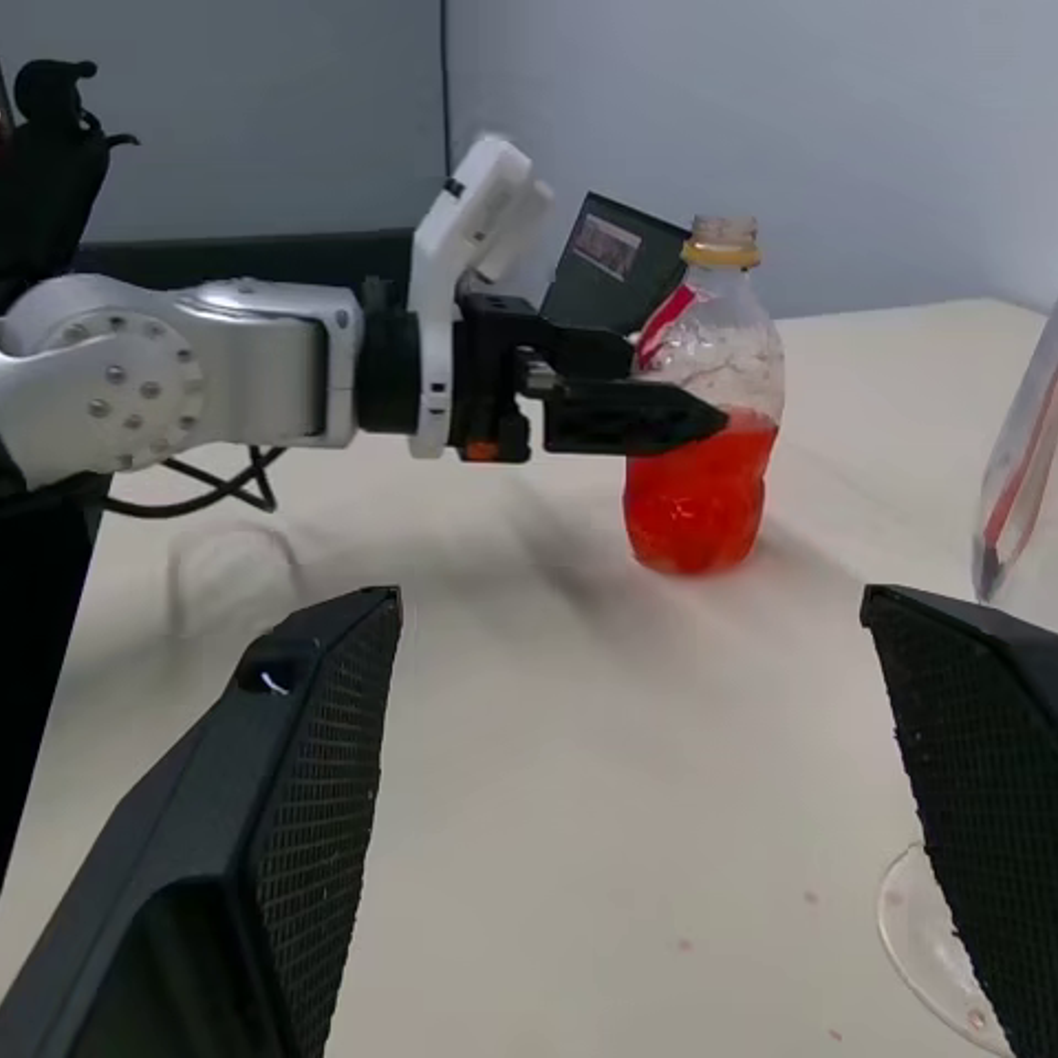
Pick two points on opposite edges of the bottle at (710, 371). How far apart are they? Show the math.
Physical span ≈ 15.7 cm
Opposite edges: (693, 575), (723, 219)
Apparent span = √((723 − 693)² + (575 − 219)²) = 357 px
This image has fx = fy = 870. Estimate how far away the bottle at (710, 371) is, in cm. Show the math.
Distance = focal length × physical span / apparent span = 870 × 15.7 / 357 = 38.3 cm
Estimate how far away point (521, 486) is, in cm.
46.6
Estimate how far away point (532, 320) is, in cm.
33.8
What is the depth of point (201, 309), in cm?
29.2
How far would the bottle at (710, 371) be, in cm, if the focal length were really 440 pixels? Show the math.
Distance = focal length × physical span / apparent span = 440 × 15.7 / 357 = 19.4 cm
